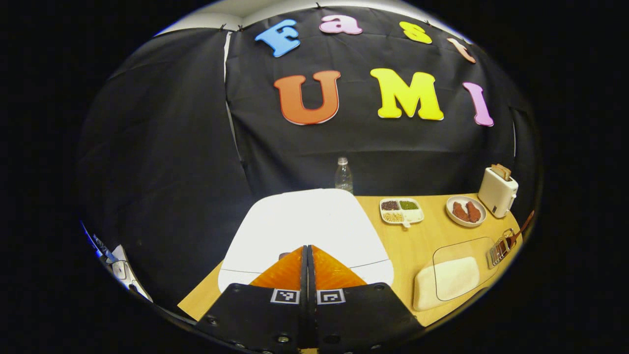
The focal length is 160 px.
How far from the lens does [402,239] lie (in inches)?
14.10

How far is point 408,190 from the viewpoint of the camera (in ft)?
2.187

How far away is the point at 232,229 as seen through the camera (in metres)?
0.726

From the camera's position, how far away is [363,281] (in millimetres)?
78

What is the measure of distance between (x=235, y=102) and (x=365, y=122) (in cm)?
66.3

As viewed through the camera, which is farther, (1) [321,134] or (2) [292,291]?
(1) [321,134]

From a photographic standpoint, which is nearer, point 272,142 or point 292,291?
point 292,291

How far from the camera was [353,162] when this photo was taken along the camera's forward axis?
26.74 inches

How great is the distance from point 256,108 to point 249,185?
47.5cm

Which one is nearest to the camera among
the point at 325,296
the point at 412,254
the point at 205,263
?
the point at 325,296

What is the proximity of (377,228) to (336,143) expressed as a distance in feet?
1.411

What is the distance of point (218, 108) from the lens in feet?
1.958

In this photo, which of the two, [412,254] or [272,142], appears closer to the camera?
[412,254]

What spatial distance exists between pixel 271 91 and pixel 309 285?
0.798 meters

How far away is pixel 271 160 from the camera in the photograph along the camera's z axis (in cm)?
75.5

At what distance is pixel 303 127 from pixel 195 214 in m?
0.677

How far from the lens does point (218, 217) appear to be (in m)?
0.655

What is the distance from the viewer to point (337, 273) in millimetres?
94

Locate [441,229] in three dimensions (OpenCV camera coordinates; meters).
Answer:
(0.391, 0.178, 0.341)

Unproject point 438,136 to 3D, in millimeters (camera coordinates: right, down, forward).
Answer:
(569, -219, 529)

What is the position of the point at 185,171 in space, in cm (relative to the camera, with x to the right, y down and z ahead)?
(-55.3, -3.3, 50.6)

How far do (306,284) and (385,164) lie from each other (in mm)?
674

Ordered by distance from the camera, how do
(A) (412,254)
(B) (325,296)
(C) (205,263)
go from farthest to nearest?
(C) (205,263)
(A) (412,254)
(B) (325,296)
